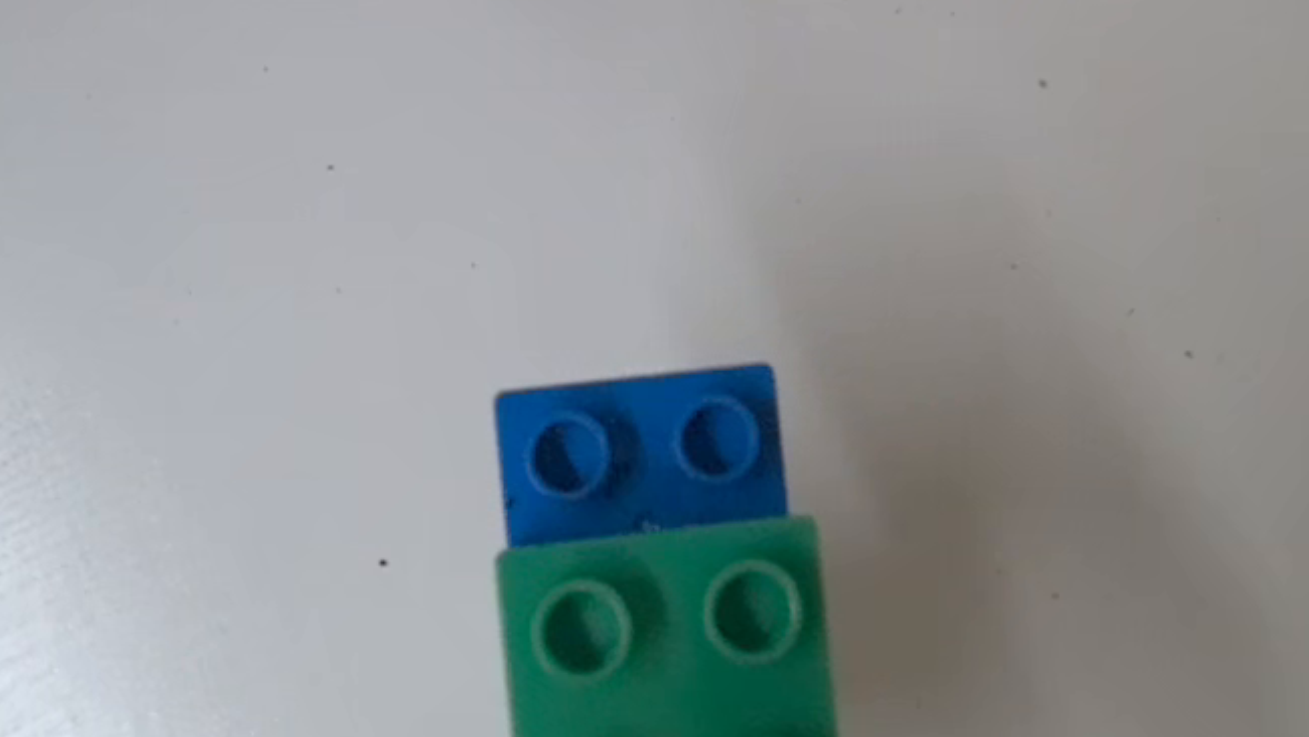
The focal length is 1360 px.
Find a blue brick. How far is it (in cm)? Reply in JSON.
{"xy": [623, 456], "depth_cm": 13.5}
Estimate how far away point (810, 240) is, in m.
0.253
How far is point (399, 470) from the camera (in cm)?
24.9
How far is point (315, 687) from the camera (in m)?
0.247
